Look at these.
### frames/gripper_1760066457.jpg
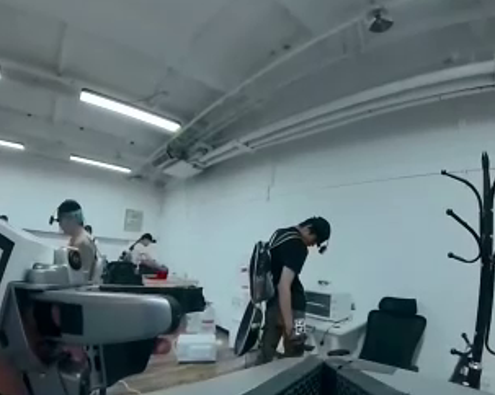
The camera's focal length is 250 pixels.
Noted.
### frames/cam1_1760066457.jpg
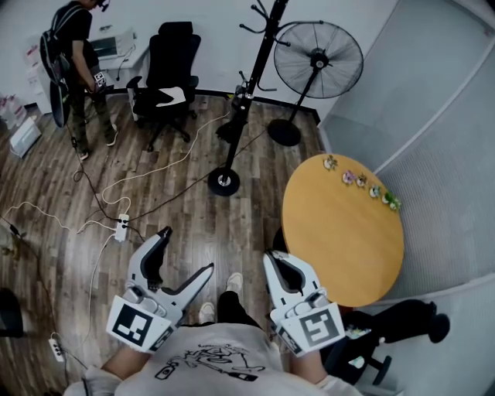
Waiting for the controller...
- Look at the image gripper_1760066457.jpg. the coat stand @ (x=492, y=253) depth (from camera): 0.51 metres
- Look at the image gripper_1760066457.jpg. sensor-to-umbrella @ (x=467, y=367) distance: 0.48 metres
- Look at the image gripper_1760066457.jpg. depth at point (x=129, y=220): 6.19 metres
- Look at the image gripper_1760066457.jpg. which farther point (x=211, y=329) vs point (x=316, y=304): point (x=211, y=329)
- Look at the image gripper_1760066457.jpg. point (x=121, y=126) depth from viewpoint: 4.73 metres
